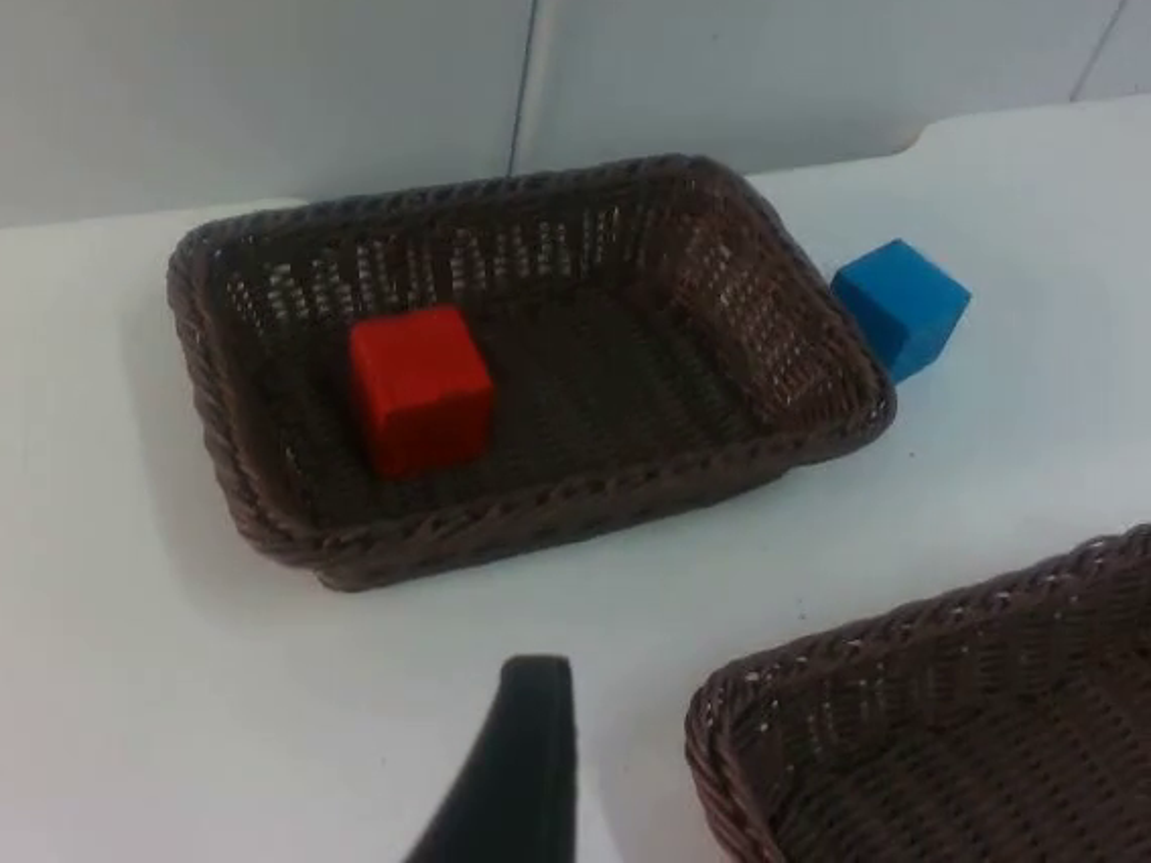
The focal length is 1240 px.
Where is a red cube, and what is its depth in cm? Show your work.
Location: (423, 386)
Edges: (404, 314), (442, 466)
Span in pixels = √((442 − 404)² + (466 − 314)²) = 157 px
Real span ≈ 6.9 cm
Depth = focal length × real span / span in pixels = 1240 × 6.9 / 157 = 54.5 cm
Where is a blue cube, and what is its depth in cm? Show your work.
Location: (900, 299)
Edges: (873, 251), (941, 350)
Span in pixels = √((941 − 873)² + (350 − 251)²) = 120 px
Real span ≈ 6.2 cm
Depth = focal length × real span / span in pixels = 1240 × 6.2 / 120 = 64.1 cm
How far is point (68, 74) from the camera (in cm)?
59.1
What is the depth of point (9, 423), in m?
0.567
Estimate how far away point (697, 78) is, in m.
0.719
